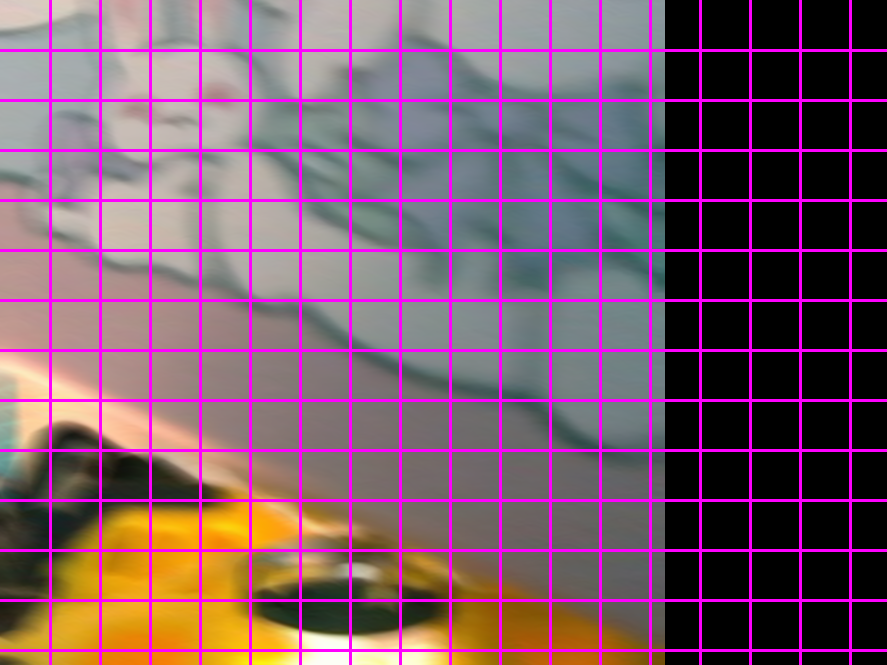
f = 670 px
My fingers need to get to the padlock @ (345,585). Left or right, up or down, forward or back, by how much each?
Left 1 mm, up 11 mm, back 10 mm.
